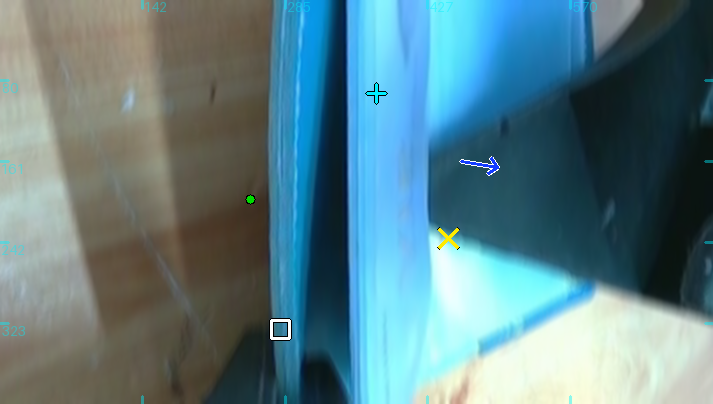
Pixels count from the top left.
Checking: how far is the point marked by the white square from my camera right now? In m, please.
0.107 meters
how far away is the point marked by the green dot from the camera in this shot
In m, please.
0.146 meters
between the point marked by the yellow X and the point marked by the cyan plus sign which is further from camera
the point marked by the yellow X
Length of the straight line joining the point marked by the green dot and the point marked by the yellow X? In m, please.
0.056 meters
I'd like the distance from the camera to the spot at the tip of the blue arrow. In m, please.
0.174 meters
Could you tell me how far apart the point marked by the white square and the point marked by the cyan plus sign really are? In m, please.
0.036 meters
